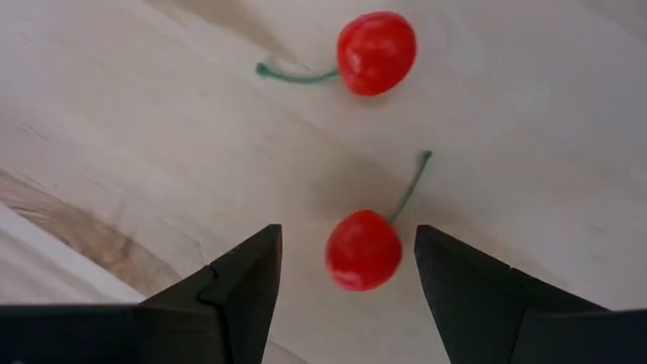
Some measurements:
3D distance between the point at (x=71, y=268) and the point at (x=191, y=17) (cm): 10.5
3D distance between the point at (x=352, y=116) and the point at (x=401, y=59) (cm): 2.8
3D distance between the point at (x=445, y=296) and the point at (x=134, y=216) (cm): 11.1
